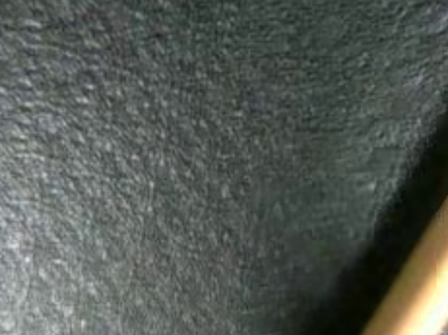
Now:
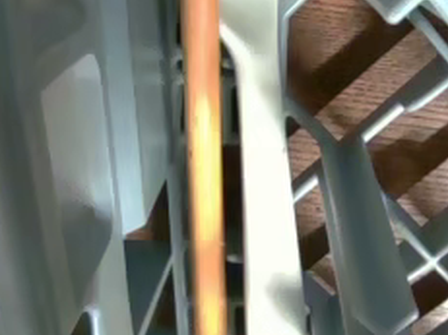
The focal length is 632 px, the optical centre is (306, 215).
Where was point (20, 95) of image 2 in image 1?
moved
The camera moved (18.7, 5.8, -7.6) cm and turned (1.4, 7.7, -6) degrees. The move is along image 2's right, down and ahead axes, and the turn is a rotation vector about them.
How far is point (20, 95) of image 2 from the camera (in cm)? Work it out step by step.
In image 1: it moved, so can't triangulate
Depth ≈ 7.7 cm
